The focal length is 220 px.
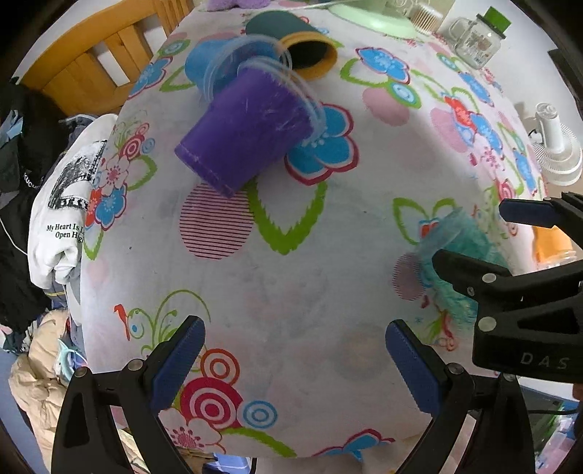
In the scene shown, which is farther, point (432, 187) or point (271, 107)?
point (432, 187)

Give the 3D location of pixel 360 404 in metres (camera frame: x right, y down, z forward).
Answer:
(0.054, 0.120, 0.144)

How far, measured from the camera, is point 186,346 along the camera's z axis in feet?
0.285

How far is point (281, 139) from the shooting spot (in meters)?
0.122

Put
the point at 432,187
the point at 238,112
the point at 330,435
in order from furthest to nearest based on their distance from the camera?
1. the point at 432,187
2. the point at 330,435
3. the point at 238,112

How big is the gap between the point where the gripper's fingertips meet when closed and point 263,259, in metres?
0.044

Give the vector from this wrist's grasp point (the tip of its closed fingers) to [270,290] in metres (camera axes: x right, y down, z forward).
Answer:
(-0.015, -0.009, 0.021)

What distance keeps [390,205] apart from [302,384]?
6.02 inches

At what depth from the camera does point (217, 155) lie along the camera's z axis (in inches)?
4.31

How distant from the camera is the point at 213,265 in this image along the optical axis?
0.151m

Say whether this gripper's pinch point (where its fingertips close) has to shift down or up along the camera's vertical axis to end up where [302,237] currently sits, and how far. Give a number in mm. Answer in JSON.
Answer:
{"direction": "up", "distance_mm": 46}

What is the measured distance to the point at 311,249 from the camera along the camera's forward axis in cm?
15.7

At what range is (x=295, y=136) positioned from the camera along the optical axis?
0.125 meters

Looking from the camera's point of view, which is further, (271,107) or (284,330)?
(284,330)

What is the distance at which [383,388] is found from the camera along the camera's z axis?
14.7cm

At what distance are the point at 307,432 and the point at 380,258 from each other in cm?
15.3

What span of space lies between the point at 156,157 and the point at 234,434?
245mm

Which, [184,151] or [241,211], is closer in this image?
[184,151]

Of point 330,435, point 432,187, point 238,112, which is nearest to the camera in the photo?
point 238,112

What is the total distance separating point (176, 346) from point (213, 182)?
3.44 inches

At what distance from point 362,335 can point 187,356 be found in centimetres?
11.9

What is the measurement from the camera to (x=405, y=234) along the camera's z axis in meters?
0.162

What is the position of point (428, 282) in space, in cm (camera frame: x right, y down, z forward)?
(11.1, 2.3, 15.9)

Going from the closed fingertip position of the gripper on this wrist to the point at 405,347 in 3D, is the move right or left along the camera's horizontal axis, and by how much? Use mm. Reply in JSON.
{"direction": "right", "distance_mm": 51}

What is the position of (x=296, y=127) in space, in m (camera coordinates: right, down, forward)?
(0.002, -0.075, 0.119)

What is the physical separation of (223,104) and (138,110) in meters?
0.160

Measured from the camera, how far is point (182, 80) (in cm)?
17.1
